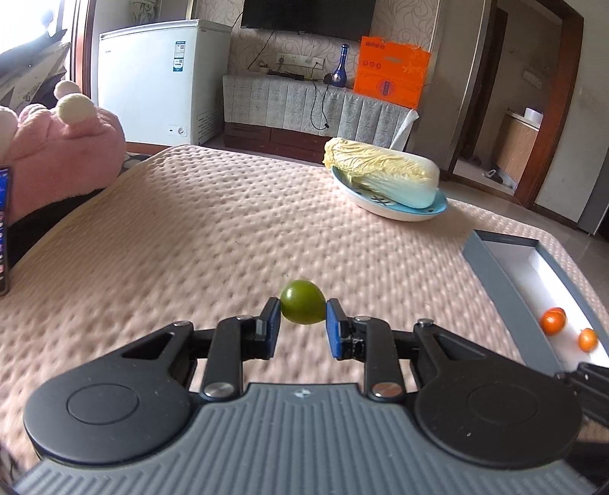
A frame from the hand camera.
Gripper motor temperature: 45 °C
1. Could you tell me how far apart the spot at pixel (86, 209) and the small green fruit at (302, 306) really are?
Approximately 0.35 meters
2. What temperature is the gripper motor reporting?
45 °C
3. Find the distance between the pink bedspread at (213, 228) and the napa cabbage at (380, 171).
Approximately 0.26 meters
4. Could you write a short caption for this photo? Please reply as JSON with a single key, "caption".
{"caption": "A robot gripper holds a small green fruit above a quilted cover in a living space"}
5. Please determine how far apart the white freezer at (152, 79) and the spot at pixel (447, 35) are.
Approximately 2.03 meters
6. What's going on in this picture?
A two-fingered gripper is holding a round green fruit over a quilted pinkish cover, with a cabbage on a plate and an open box of small fruits nearby.
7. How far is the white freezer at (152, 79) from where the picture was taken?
Approximately 1.37 meters
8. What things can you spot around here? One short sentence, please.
I can spot a black gripper, a green fruit, a cabbage on a plate, a grey box with small orange-red fruits, a white freezer, an orange bag, a blue bottle and a pink plush item.
